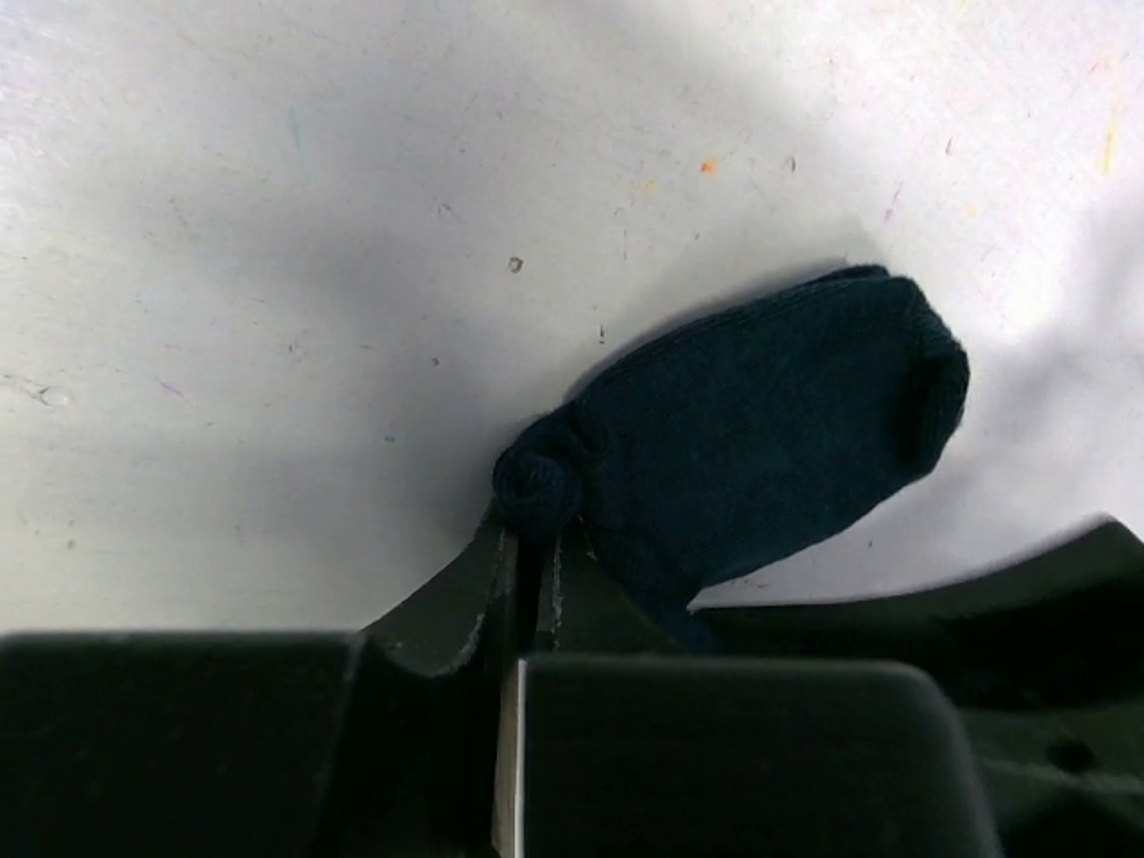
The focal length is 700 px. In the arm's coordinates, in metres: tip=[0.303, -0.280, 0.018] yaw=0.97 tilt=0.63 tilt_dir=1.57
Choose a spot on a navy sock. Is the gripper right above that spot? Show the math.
Navy sock: pixel (769, 447)
Spot straight below the gripper: (523, 496)
Gap right in the picture ≈ 0.060 m
Gap up in the picture ≈ 0.001 m
Picture right, in the arm's axes = (cos(yaw), sin(yaw)) = (cos(0.97), sin(0.97)) = (0.565, 0.825)
Picture up, in the arm's axes = (-sin(yaw), cos(yaw)) = (-0.825, 0.565)
Move = gap right * picture right + gap up * picture up = 0.060 * (0.565, 0.825) + 0.001 * (-0.825, 0.565) = (0.033, 0.050) m
Goal = tip + move = (0.303, -0.280) + (0.033, 0.050) = (0.336, -0.230) m
Length of the move = sqrt(0.033^2 + 0.050^2) = 0.060 m
Lined up (within 0.02 m)? 0.060 >= 0.02, so no
